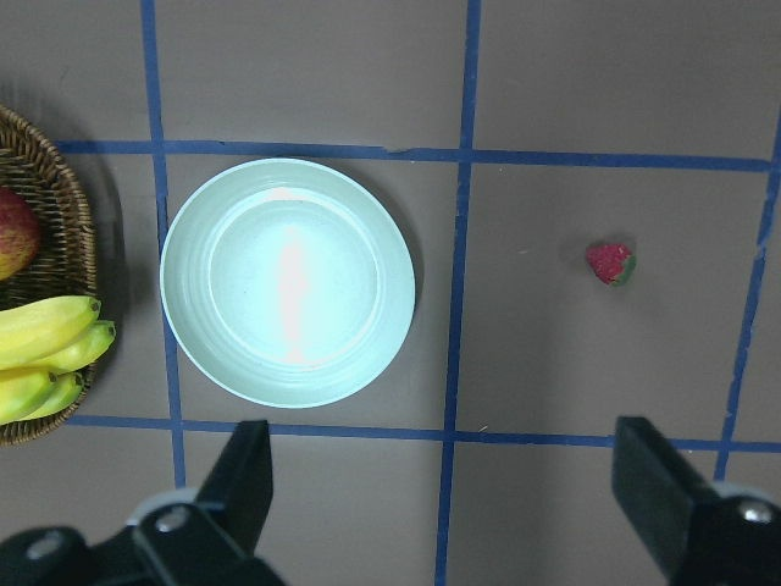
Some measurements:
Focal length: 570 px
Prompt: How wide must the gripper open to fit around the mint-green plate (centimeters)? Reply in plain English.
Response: The mint-green plate measures 19.7 centimetres across.

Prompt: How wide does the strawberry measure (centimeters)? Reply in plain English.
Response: Width-wise, the strawberry comes in at 3.2 centimetres.

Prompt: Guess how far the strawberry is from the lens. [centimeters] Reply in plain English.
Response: From the look of it, the strawberry is 43.0 centimetres from the camera.

